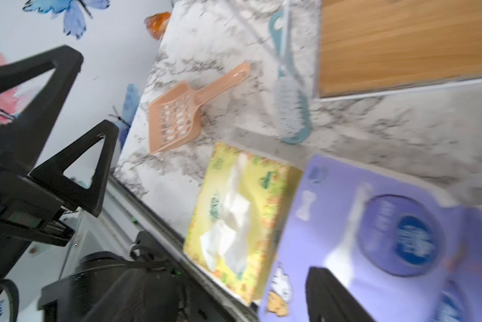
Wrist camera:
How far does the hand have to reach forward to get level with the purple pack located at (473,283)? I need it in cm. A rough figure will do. 4
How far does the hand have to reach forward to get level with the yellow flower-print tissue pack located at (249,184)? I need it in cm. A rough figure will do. 15
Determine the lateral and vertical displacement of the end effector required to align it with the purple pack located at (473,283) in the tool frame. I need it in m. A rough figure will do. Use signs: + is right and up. +0.15, -0.06
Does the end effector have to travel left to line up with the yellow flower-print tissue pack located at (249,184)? no
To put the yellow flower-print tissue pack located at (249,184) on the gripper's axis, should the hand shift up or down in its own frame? down
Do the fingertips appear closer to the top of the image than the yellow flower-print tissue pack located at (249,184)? no
